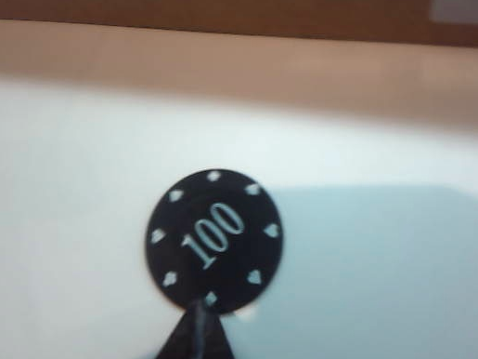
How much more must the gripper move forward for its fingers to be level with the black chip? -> 0.020 meters.
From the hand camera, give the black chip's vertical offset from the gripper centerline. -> Up 0.001 meters.
